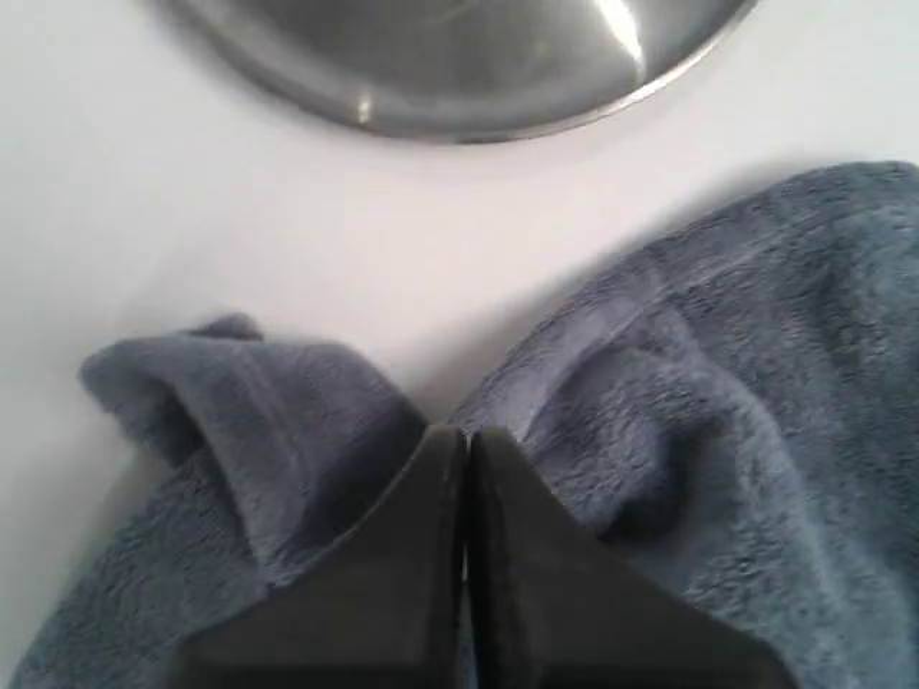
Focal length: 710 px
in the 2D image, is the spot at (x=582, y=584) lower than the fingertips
Yes.
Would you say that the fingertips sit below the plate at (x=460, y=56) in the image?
Yes.
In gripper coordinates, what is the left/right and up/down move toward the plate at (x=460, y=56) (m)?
Right by 0.001 metres / up by 0.072 metres.
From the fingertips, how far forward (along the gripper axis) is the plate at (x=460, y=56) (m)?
Around 0.177 metres.
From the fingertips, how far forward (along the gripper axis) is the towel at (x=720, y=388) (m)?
Around 0.087 metres.
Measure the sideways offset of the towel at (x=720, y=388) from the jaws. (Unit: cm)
Right by 7.6 centimetres.
